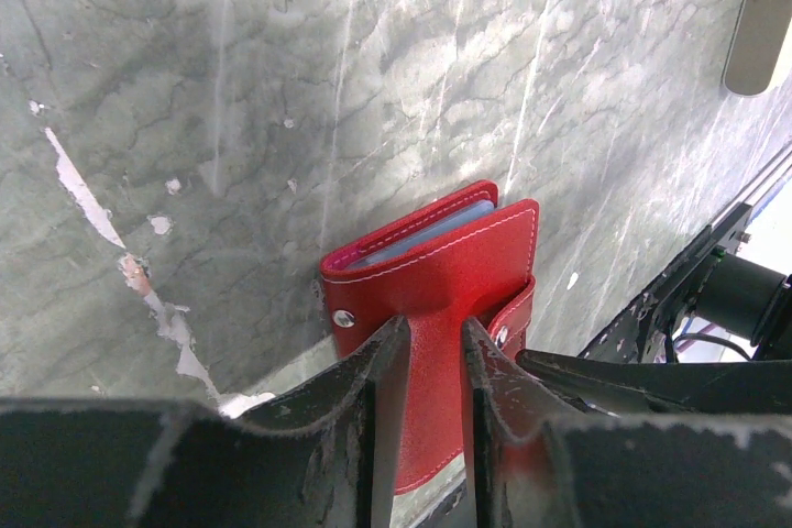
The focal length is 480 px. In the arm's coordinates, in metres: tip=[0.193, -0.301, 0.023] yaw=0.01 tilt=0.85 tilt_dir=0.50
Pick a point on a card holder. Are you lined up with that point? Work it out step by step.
Card holder: pixel (461, 277)
Spot straight below the gripper: (425, 317)
Error right in the image ≈ 0.015 m
Error up in the image ≈ 0.010 m
Image right, in the arm's axes = (cos(yaw), sin(yaw)) = (cos(0.01), sin(0.01)) = (1.000, 0.010)
Image up, in the arm's axes = (-sin(yaw), cos(yaw)) = (-0.010, 1.000)
Move = error right × image right + error up × image up = 0.015 × (1.000, 0.010) + 0.010 × (-0.010, 1.000) = (0.015, 0.010) m
Target = tip + move = (0.193, -0.301) + (0.015, 0.010) = (0.208, -0.291) m
Length of the move = √(0.015² + 0.010²) = 0.018 m
Lined up (within 0.02 m)? 0.018 < 0.02, so yes
